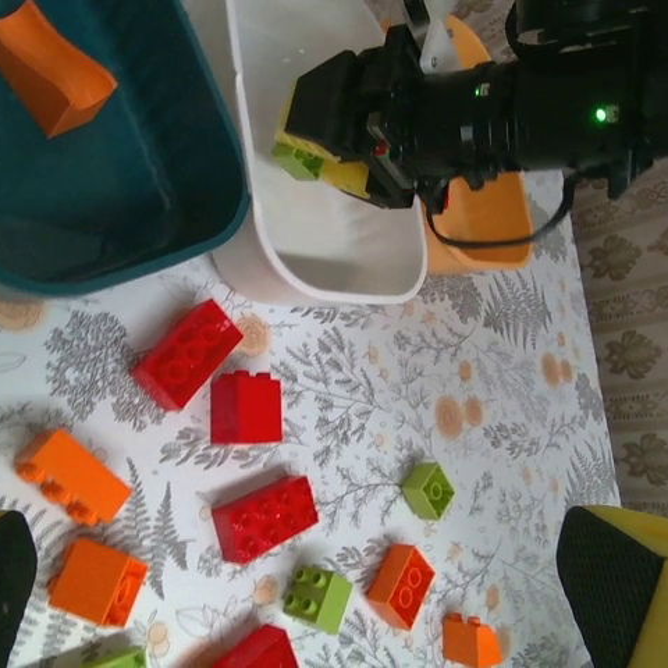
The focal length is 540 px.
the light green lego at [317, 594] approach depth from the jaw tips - 16 cm
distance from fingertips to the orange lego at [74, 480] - 18 cm
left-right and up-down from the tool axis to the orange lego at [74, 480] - left 10 cm, down 10 cm
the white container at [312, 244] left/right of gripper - right
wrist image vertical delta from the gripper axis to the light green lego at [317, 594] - down 21 cm
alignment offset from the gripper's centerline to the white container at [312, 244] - right 2 cm, down 5 cm
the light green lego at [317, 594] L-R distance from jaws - right 2 cm
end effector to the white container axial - 33 cm
